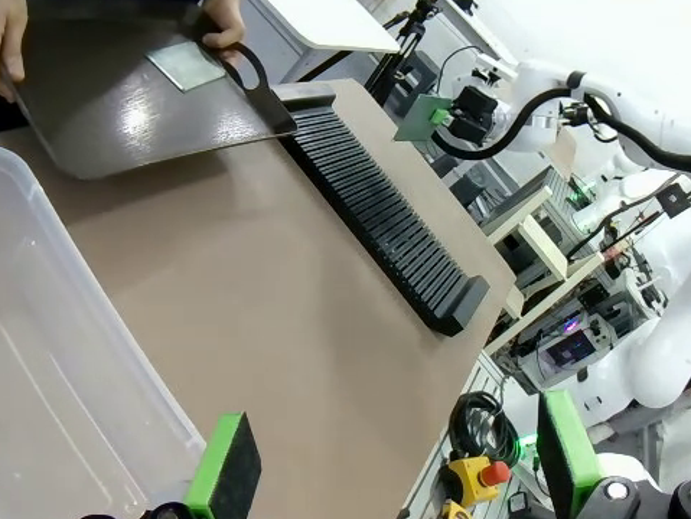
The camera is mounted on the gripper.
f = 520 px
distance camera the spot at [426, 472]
Approximately 78.3 centimeters.
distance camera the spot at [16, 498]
Approximately 30.4 centimeters.
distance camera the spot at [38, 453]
Approximately 33.7 centimeters.
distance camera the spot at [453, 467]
Approximately 78.8 centimeters.
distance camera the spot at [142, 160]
Approximately 51.2 centimeters.
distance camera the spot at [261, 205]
Approximately 69.5 centimeters.
